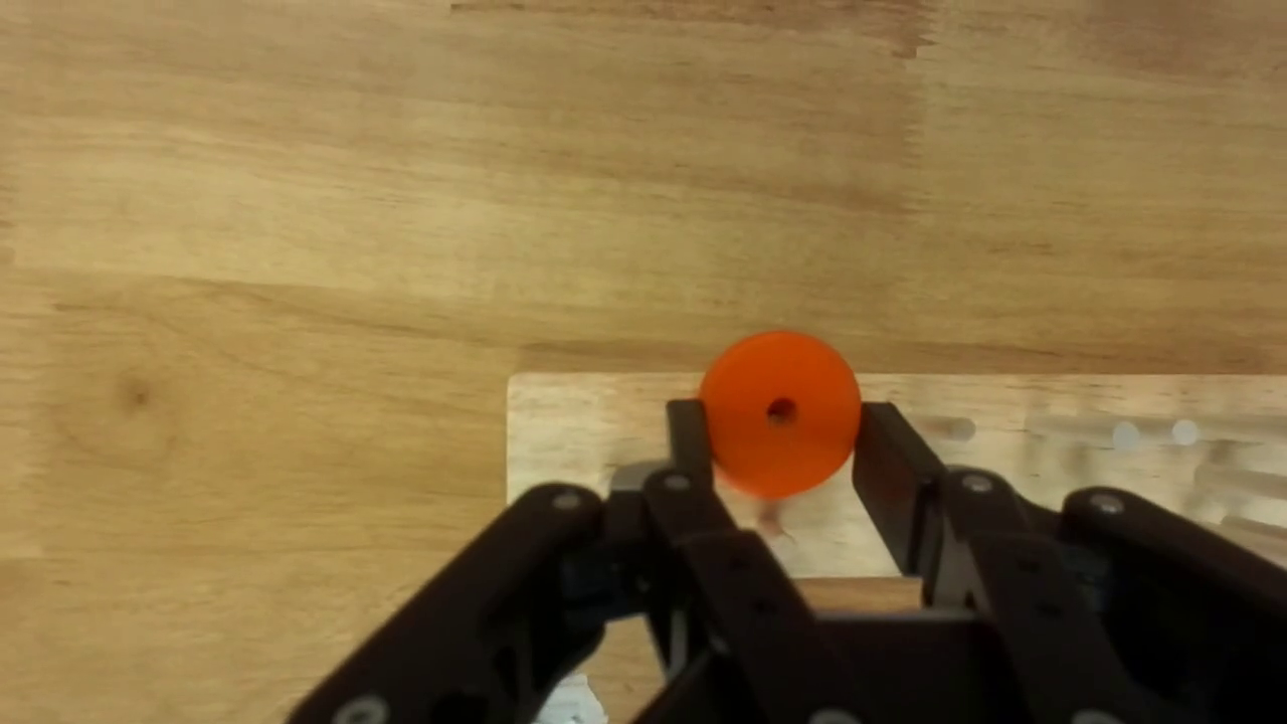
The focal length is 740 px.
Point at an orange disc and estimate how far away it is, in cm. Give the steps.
Location: (779, 395)
Endpoints: (764, 333), (802, 491)
Size in pixels = sqrt((802 - 764)^2 + (491 - 333)^2) = 163 px
True size: about 3.5 cm
Depth = focal length * true size / size in pixels = 740 * 3.5 / 163 = 15.9 cm
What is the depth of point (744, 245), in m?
0.205
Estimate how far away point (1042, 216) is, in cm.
21.1
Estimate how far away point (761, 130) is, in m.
0.206
